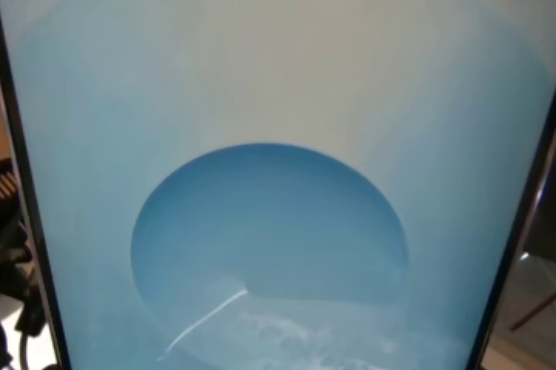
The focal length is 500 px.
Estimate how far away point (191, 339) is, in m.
0.08
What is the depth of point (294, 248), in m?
0.07
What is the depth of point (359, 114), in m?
0.06
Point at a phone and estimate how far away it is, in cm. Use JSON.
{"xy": [287, 94], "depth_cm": 6.1}
